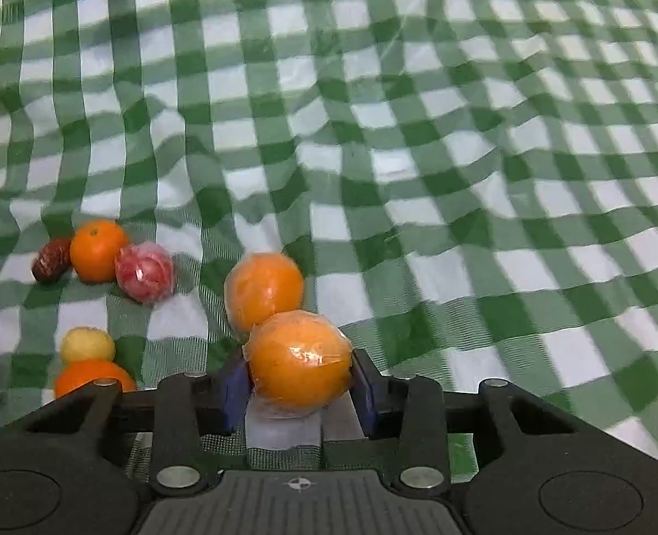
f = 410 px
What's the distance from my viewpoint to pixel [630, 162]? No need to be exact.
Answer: In this image, the depth of pixel [630, 162] is roughly 28 centimeters.
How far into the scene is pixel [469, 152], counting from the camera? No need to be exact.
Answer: The distance between the camera and pixel [469, 152] comes out to 28 centimeters.
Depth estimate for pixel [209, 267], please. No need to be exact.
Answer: From the look of it, pixel [209, 267] is 21 centimeters from the camera.
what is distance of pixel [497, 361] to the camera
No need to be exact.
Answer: From where the picture was taken, pixel [497, 361] is about 17 centimeters away.
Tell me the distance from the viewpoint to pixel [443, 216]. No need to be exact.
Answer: The distance between the camera and pixel [443, 216] comes out to 24 centimeters.
